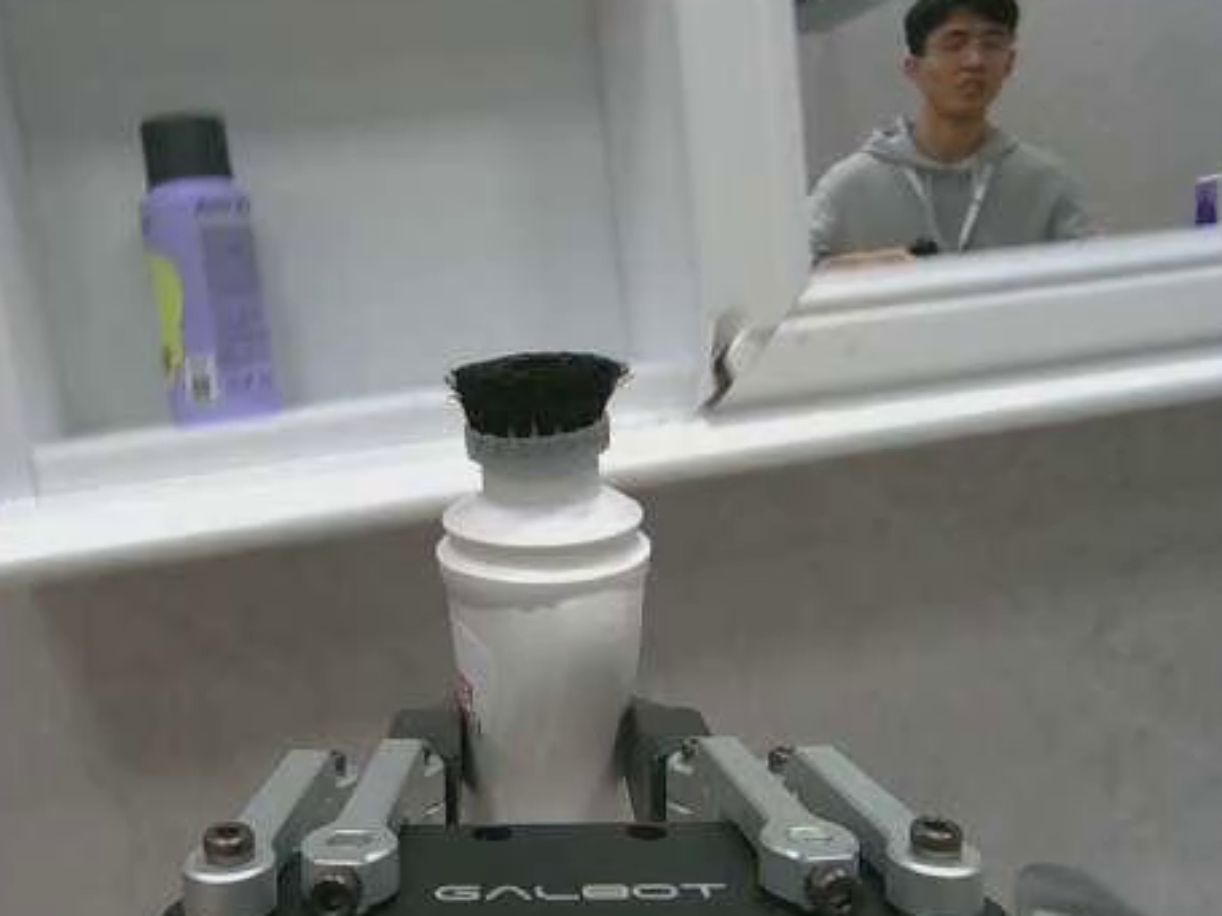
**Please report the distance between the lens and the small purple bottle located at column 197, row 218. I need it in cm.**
41.3 centimeters.

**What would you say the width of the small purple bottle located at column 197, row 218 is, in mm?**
40 millimeters.

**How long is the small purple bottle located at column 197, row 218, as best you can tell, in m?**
0.121 meters.

